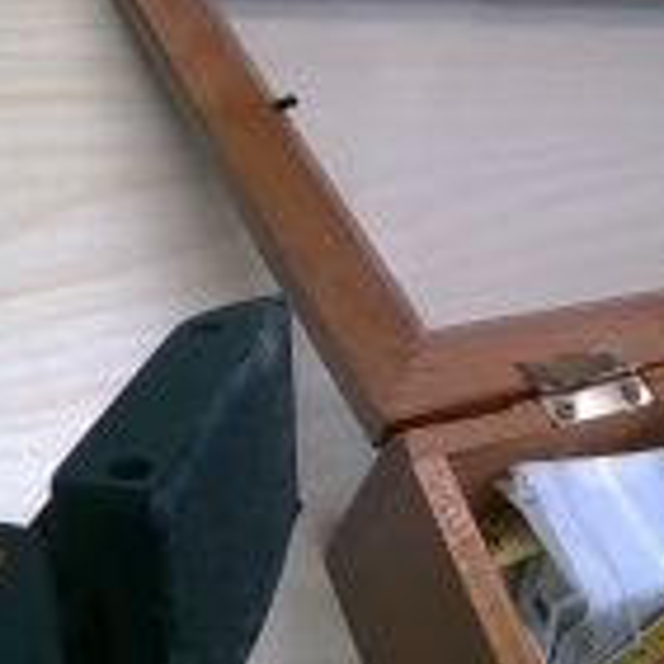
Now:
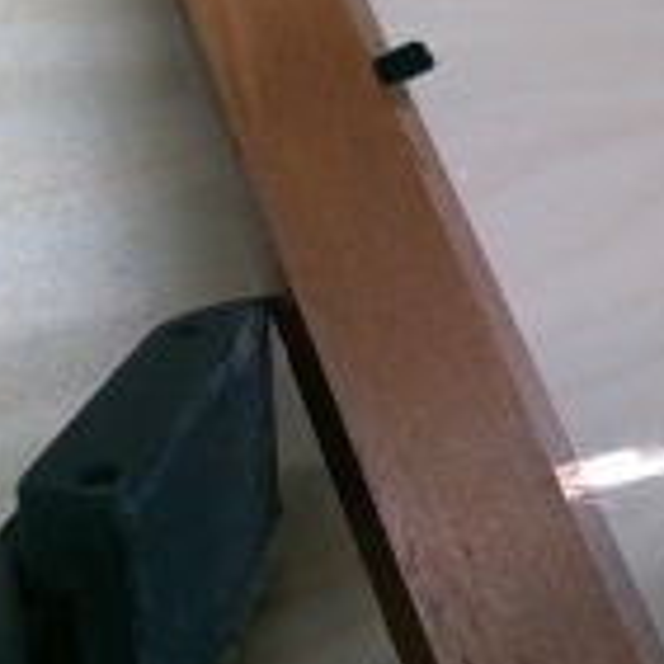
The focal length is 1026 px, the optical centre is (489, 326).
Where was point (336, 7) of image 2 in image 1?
[251, 83]
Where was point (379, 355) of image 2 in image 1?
[277, 196]
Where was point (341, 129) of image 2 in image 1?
[258, 126]
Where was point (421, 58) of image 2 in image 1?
[292, 100]
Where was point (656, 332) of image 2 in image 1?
[448, 260]
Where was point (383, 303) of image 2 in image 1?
[279, 181]
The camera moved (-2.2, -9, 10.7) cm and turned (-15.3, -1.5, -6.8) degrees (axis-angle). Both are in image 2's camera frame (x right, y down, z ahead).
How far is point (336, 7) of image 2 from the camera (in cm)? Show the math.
In image 1: (251, 83)
Lens distortion: small
Corrected for the turn = (251, 83) rotated by (15.3, 1.5, 6.8) degrees = (305, -260)
Parallax in y = -260 - 7 = -267 px
Pixels from centre = -260 - 326 = -586 px
Depth = (focal length * move down - pixels from centre * move ahead) / parallax = (1026 * (-9) - (-586) * 10.7) / (-267) = (-9234 - (-6270.2)) / (-267) = -2963.8 / (-267) = 11.1 cm
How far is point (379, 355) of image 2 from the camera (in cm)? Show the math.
In image 1: (277, 196)
Lens distortion: small
Corrected for the turn = (277, 196) rotated by (15.3, 1.5, 6.8) degrees = (325, -123)
Parallax in y = -123 - 355 = -478 px
Pixels from centre = -123 - 326 = -449 px
Depth = (focal length * move down - pixels from centre * move ahead) / parallax = (1026 * (-9) - (-449) * 10.7) / (-478) = (-9234 - (-4804.3)) / (-478) = -4429.7 / (-478) = 9.3 cm
